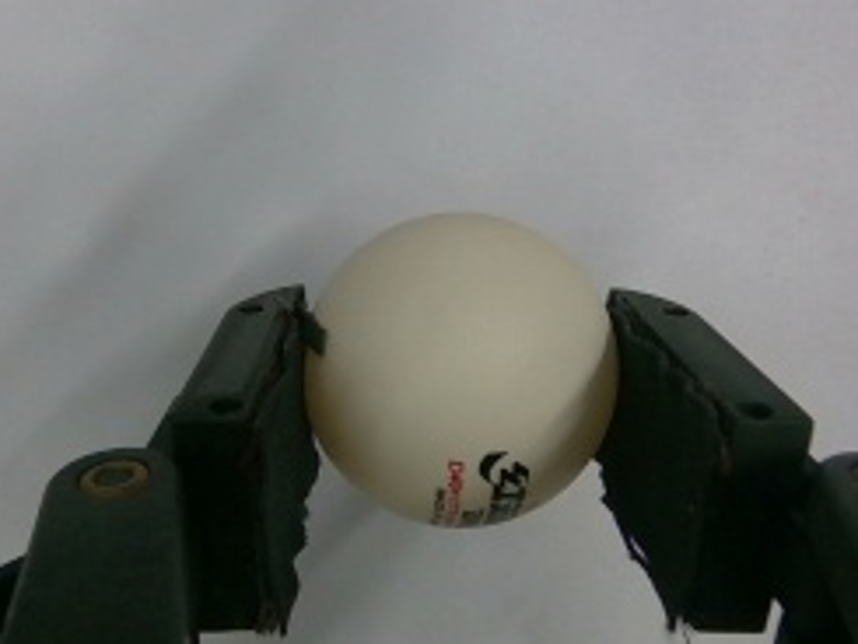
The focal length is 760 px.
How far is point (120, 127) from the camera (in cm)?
15.4
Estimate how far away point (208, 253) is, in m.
0.153
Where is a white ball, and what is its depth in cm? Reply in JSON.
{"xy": [460, 386], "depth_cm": 7.4}
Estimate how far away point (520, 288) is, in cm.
7.8
